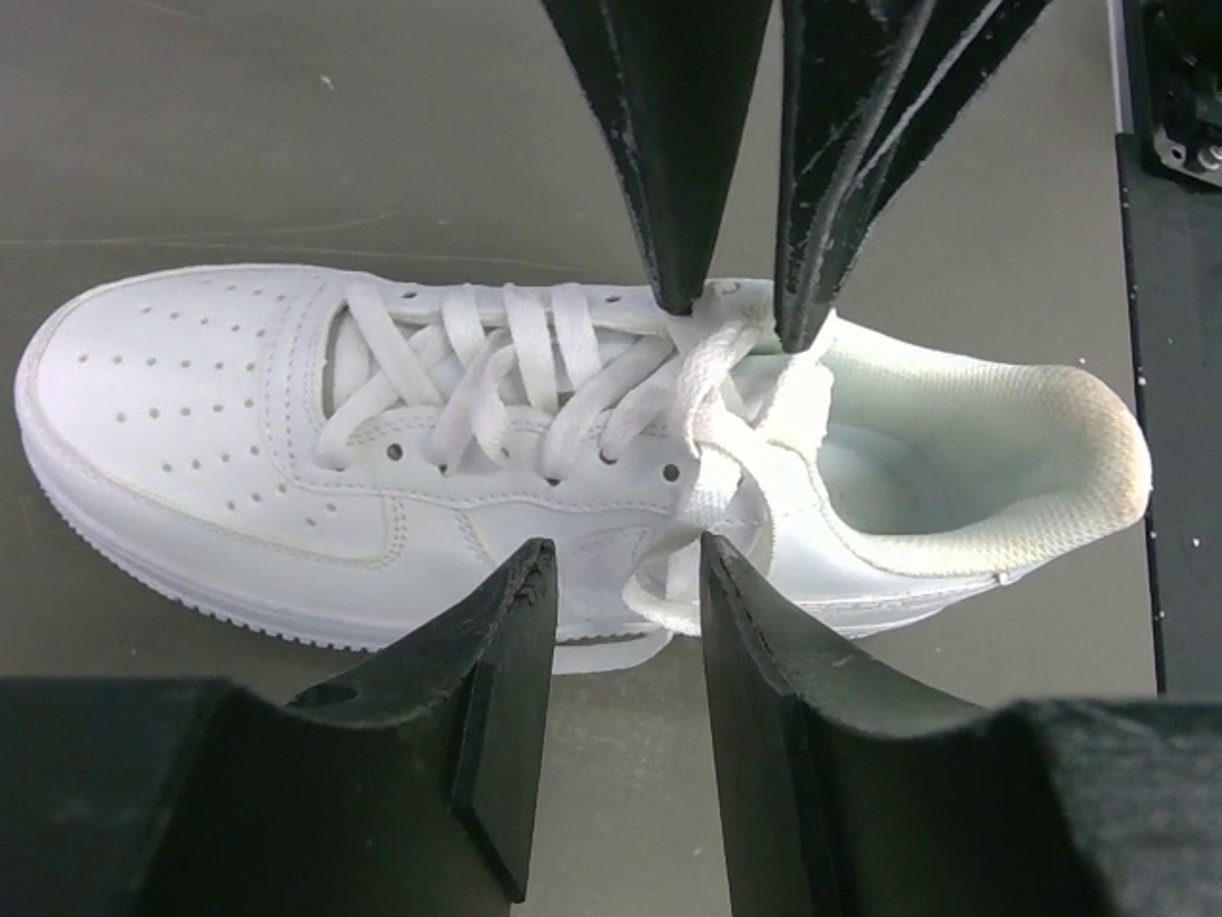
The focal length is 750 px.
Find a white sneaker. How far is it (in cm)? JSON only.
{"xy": [308, 449], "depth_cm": 17.4}
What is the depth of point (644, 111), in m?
0.12
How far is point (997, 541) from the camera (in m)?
0.19
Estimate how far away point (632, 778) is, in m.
0.23
